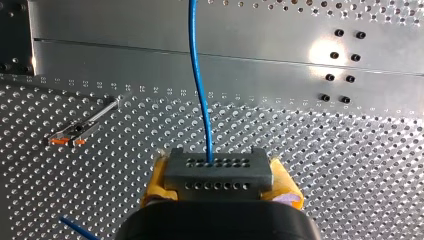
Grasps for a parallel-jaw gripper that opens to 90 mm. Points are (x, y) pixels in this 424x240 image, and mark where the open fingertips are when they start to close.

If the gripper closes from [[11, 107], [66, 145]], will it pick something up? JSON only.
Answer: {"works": false, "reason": "slips"}

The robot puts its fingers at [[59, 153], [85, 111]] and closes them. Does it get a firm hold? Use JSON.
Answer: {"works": true}

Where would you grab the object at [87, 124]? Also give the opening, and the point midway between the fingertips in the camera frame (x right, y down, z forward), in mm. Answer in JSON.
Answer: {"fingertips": [[44, 128], [102, 137]], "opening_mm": 59, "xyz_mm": [-145, 5, 313]}

